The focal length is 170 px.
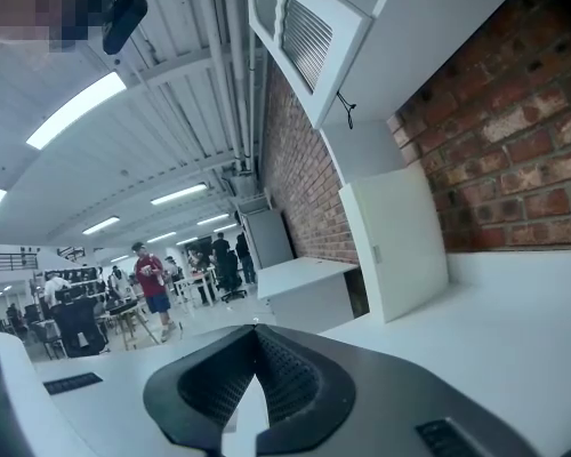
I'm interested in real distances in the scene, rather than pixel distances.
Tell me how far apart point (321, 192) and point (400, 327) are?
1011 mm

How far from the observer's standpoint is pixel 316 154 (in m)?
1.095

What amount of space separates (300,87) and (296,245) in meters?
1.962

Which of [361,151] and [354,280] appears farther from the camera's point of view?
[354,280]

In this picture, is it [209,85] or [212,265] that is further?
[212,265]

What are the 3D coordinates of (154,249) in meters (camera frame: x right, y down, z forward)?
(-2.867, 0.442, 3.142)

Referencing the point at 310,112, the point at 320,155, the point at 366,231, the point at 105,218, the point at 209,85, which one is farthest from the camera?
the point at 105,218

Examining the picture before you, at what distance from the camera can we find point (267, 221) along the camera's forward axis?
2377 millimetres

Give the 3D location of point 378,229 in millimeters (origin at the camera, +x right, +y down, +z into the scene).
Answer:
(194, 0, 343)

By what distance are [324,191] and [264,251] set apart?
1.409 meters

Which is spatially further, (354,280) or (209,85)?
(209,85)

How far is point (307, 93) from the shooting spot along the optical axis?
388 mm

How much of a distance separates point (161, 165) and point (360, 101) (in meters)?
3.051

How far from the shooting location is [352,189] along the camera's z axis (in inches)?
13.59

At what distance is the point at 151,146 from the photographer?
1.877m

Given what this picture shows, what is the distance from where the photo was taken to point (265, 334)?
0.287 ft

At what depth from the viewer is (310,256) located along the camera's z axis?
1856 millimetres

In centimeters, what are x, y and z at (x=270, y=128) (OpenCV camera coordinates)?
(-15.3, -113.9, 182.1)

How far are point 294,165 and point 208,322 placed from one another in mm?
2627

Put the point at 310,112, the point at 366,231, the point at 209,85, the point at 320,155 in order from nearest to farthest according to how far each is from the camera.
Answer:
the point at 366,231 → the point at 310,112 → the point at 320,155 → the point at 209,85

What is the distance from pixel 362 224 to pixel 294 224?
1.791m

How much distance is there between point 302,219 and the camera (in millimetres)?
1775

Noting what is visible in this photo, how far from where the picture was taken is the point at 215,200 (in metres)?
3.444
